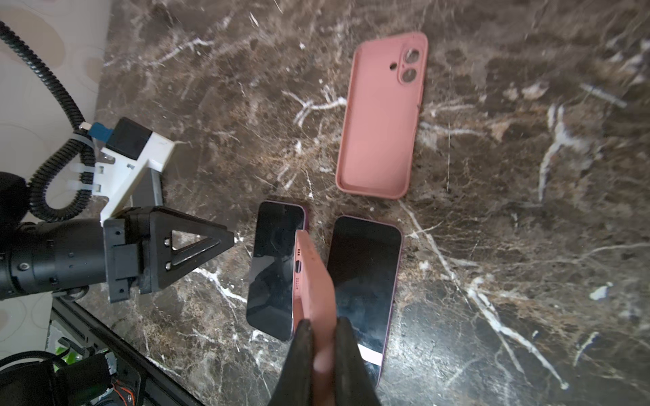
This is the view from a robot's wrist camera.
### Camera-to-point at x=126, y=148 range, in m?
0.207 m

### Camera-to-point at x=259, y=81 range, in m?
0.314 m

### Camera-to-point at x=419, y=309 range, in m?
0.207 m

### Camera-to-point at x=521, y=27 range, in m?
0.190 m

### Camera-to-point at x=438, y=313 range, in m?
0.200 m

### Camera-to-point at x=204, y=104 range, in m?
0.361 m

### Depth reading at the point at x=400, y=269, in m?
0.217 m

